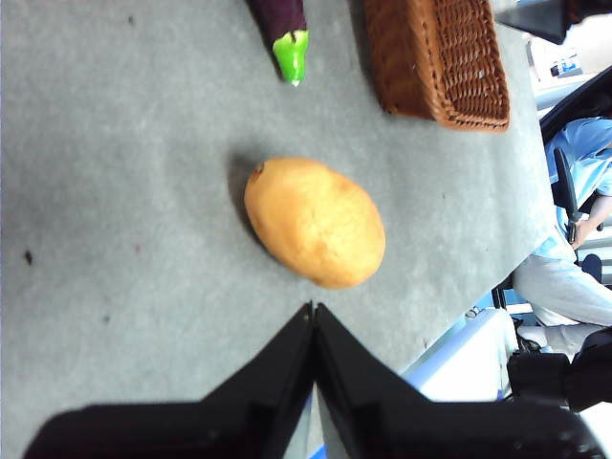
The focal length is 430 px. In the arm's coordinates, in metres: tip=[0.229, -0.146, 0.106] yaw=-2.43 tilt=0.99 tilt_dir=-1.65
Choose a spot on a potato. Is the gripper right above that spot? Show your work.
Potato: pixel (316, 223)
Spot straight below the gripper: (152, 330)
Error right in the image ~ 0.058 m
Error up in the image ~ 0.053 m
Image right, in the arm's axes = (cos(yaw), sin(yaw)) = (cos(-2.43), sin(-2.43)) = (-0.757, -0.653)
Image up, in the arm's axes = (-sin(yaw), cos(yaw)) = (0.653, -0.757)
Move = error right * image right + error up * image up = 0.058 * (-0.757, -0.653) + 0.053 * (0.653, -0.757) = (-0.009, -0.078) m
Target = tip + move = (0.229, -0.146) + (-0.009, -0.078) = (0.220, -0.224) m
Distance to move = sqrt((-0.009)**2 + (-0.078)**2) = 0.079 m
Lined up (within 0.02 m)? 0.079 >= 0.02, so no
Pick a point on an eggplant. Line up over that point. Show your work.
Eggplant: pixel (285, 32)
Spot straight below the gripper: (152, 330)
Error right in the image ~ 0.056 m
Error up in the image ~ 0.180 m
Image right, in the arm's axes = (cos(yaw), sin(yaw)) = (cos(-2.43), sin(-2.43)) = (-0.757, -0.653)
Image up, in the arm's axes = (-sin(yaw), cos(yaw)) = (0.653, -0.757)
Move = error right * image right + error up * image up = 0.056 * (-0.757, -0.653) + 0.180 * (0.653, -0.757) = (0.075, -0.173) m
Target = tip + move = (0.229, -0.146) + (0.075, -0.173) = (0.304, -0.319) m
Distance to move = sqrt(0.075**2 + (-0.173)**2) = 0.189 m
Lined up already (within 0.02 m)? 0.189 >= 0.02, so no
